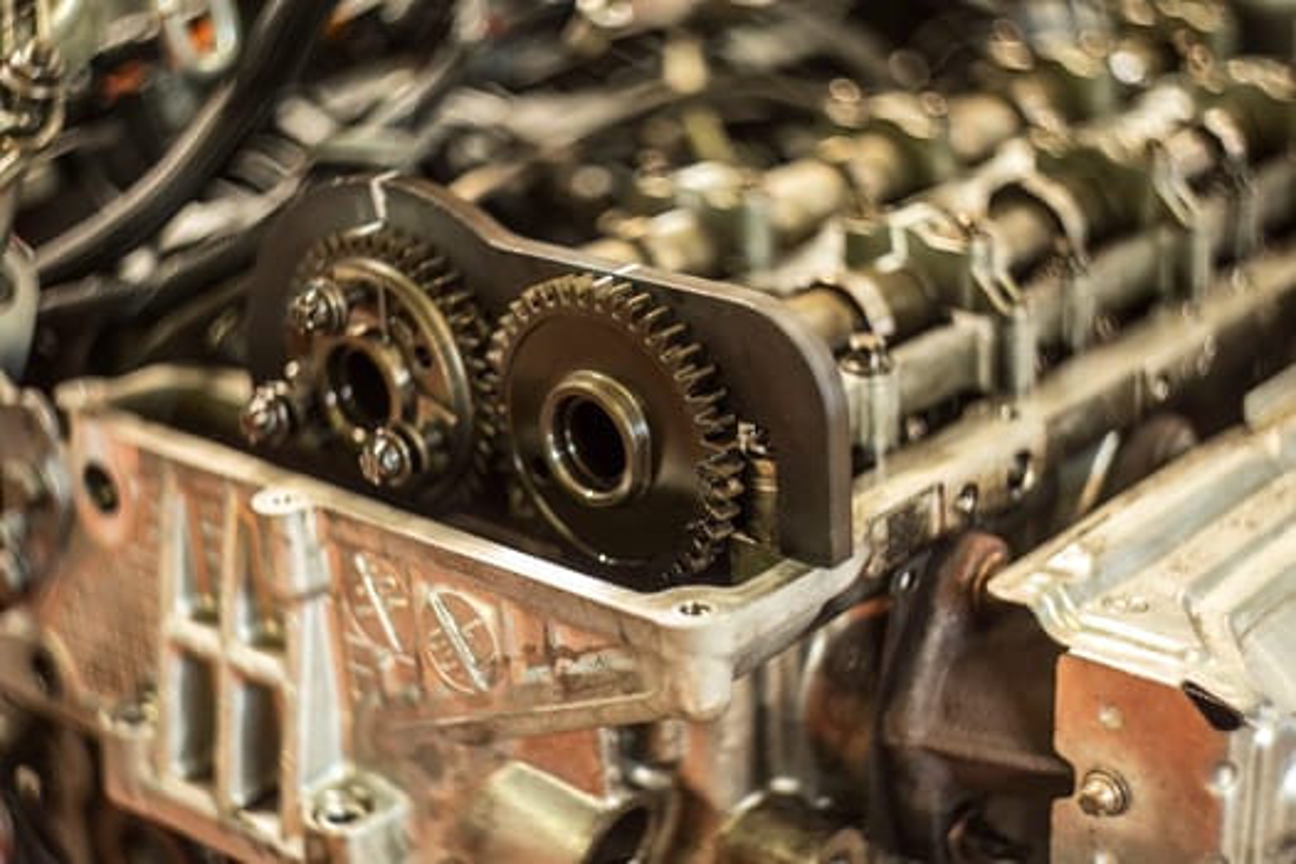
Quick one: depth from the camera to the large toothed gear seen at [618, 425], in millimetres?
About 930 millimetres

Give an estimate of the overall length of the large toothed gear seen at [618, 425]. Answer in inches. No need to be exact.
About 4 inches

